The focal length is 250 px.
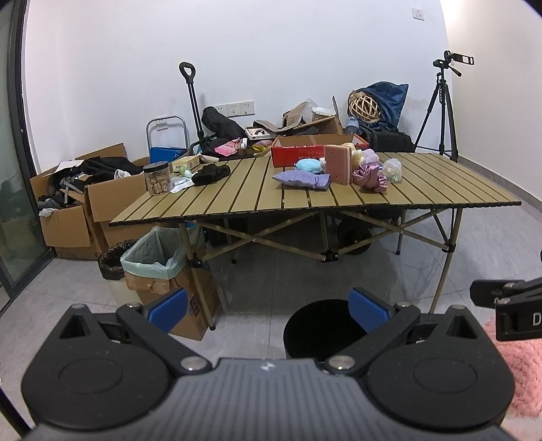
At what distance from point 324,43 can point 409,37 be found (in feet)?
2.00

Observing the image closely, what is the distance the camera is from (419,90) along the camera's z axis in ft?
4.30

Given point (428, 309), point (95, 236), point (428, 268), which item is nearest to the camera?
point (428, 309)

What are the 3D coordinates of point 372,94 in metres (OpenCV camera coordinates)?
(0.591, -0.759, 1.225)

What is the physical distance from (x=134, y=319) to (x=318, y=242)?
4.293 ft

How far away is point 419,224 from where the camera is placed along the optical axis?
1.37 meters

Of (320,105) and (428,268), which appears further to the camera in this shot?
(320,105)

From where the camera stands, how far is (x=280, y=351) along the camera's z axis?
77.2 centimetres

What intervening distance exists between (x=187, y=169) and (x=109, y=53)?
4.625 ft

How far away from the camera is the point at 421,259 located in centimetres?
108.6

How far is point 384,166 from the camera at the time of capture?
2.084 ft

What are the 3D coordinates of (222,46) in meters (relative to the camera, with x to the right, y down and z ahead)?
(-0.297, -1.136, 1.283)

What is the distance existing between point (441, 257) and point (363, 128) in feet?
2.47

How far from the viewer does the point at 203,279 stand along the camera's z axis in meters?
0.86

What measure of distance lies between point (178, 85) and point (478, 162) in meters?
3.17

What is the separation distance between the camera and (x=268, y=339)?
0.82m

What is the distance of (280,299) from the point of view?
99.4 cm

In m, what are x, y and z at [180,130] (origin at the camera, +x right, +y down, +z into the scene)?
(-0.596, -0.649, 1.540)

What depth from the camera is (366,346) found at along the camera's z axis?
0.217ft

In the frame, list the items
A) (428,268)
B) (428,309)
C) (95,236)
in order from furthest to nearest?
(95,236) → (428,268) → (428,309)

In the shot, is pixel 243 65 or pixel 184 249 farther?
pixel 243 65

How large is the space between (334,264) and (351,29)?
1.44m

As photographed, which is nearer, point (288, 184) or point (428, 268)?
point (288, 184)
